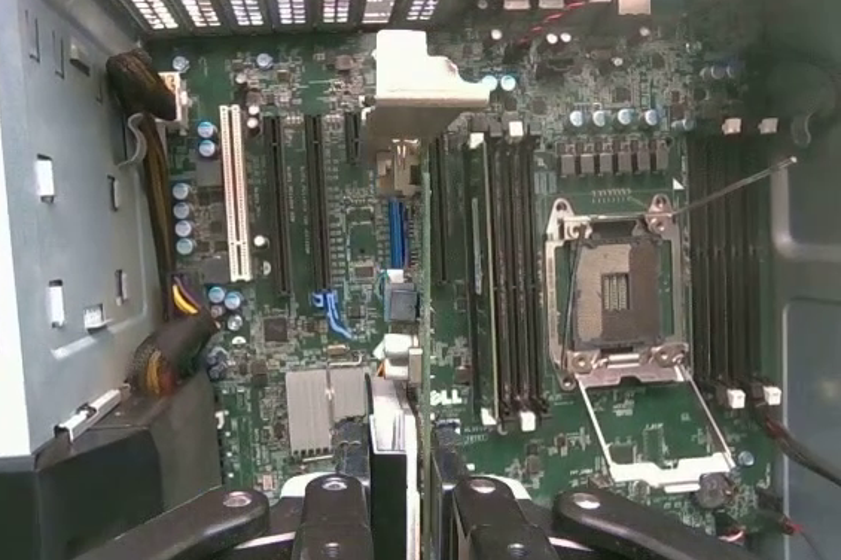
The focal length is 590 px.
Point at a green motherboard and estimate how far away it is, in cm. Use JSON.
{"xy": [353, 224], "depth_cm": 30.4}
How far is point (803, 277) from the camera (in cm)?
30.5
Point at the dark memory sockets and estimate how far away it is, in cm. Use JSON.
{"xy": [499, 279], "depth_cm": 30.7}
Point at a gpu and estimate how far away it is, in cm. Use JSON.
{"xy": [395, 449], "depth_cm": 13.0}
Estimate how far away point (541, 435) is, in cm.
31.7
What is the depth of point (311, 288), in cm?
30.3
